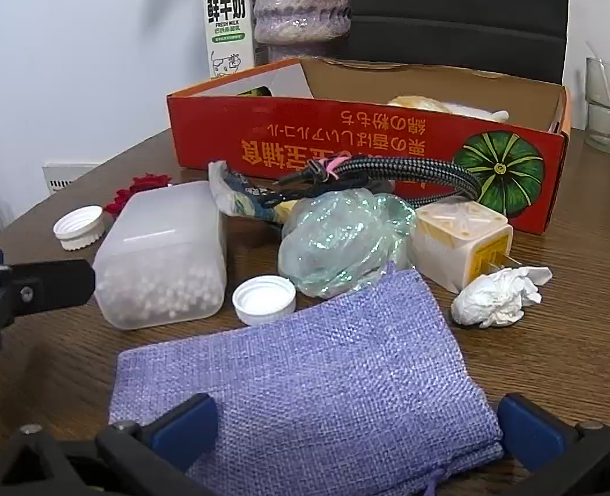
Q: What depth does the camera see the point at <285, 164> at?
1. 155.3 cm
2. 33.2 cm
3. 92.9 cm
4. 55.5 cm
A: 2.
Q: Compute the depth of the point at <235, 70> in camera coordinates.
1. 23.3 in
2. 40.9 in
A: 1.
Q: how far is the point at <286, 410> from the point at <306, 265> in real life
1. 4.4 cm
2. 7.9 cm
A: 2.
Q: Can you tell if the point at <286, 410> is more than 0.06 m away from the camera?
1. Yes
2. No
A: 1.
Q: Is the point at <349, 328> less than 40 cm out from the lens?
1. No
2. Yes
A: 2.
